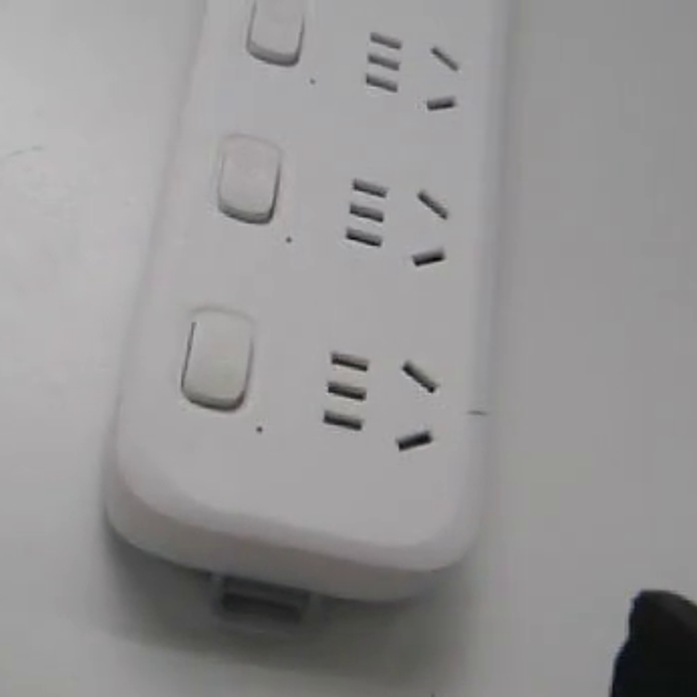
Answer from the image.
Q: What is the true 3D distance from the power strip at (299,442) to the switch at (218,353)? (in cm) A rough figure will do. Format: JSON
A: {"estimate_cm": 2}
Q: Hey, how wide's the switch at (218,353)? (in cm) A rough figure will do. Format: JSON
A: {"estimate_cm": 1}
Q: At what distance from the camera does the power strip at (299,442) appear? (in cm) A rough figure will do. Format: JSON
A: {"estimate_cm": 18}
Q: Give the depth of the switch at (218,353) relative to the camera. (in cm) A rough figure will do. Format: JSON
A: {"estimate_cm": 18}
